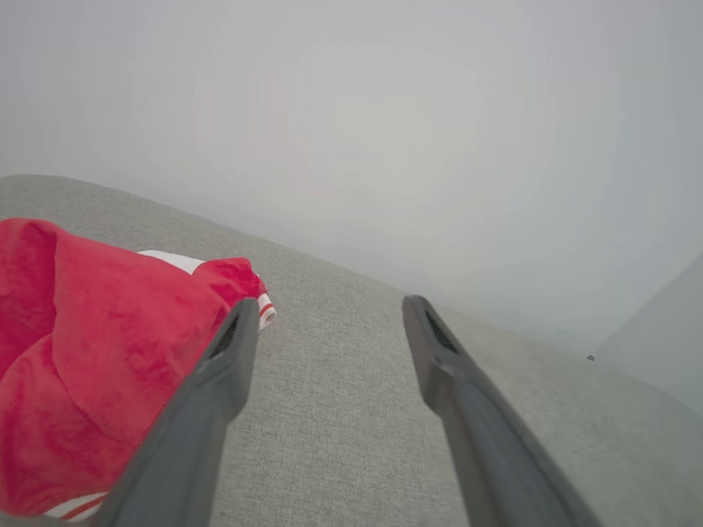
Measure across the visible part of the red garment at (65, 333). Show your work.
Actual size ≈ 12.4 cm
Edges: (65, 232), (65, 501)
Apparent size = 501 - 232 = 269 px
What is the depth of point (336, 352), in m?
0.321
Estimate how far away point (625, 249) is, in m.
0.656
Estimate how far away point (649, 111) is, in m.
0.530
